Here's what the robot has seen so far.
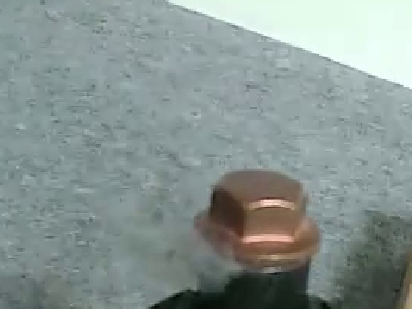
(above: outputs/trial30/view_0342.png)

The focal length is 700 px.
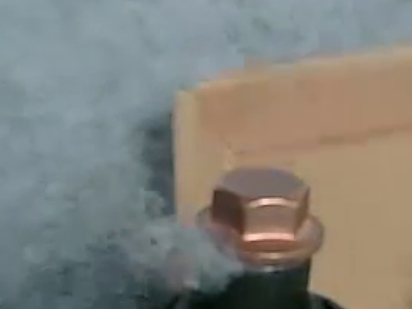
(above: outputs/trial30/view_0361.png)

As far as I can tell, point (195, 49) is 27 cm from the camera.
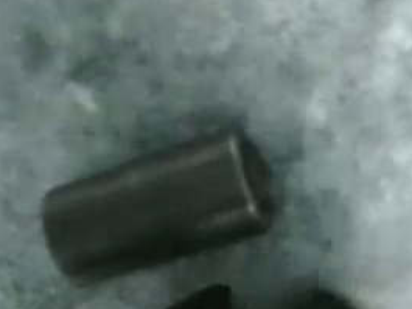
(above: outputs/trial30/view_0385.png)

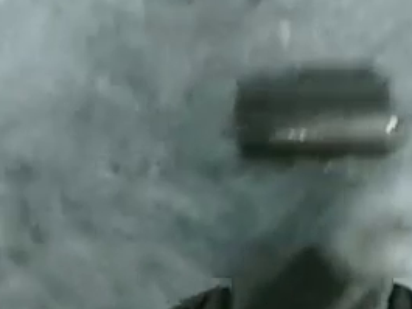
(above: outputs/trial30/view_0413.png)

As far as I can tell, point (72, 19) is 18 cm from the camera.
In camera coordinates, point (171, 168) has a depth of 17 cm.
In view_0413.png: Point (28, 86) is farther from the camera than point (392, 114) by 3 cm.
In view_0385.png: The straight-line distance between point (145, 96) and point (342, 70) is 4 cm.
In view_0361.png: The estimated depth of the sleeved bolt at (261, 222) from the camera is 11 cm.
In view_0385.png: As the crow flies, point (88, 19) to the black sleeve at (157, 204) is 4 cm.
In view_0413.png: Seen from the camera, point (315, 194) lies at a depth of 16 cm.
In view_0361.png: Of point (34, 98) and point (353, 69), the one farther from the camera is point (34, 98).
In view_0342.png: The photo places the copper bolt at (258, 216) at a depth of 11 cm.
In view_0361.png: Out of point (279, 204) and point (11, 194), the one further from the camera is point (11, 194).
